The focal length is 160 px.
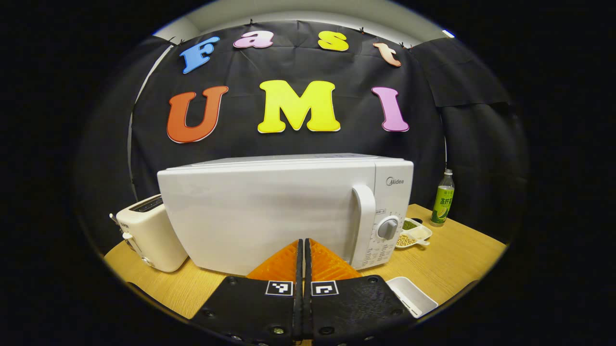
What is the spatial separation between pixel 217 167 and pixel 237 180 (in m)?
0.03

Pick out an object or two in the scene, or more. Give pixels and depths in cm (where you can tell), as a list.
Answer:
- wooden table (447, 264)
- shallow white tray (413, 297)
- white toaster (149, 233)
- green-labelled bottle (442, 198)
- round dial (388, 228): 19.6 cm
- microwave oven (269, 211): 17.4 cm

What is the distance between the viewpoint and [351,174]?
17.4 centimetres

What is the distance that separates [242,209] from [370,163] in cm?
16.9

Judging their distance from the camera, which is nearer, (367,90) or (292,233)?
(292,233)

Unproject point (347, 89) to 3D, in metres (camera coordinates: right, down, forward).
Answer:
(0.195, -0.463, 0.602)

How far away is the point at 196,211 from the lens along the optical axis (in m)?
0.17

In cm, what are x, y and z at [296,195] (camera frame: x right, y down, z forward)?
(-1.1, 2.6, 17.2)

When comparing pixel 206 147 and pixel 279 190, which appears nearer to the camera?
pixel 279 190

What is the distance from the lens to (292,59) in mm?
543

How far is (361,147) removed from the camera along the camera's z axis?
62.1cm

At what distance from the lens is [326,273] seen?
0.09 meters

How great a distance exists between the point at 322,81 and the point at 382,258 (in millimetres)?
767

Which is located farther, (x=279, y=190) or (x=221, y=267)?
(x=221, y=267)

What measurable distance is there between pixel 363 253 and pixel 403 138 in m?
0.69

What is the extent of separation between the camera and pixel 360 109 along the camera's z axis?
610 millimetres

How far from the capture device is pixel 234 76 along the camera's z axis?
1.653ft

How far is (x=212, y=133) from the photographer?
0.52 m
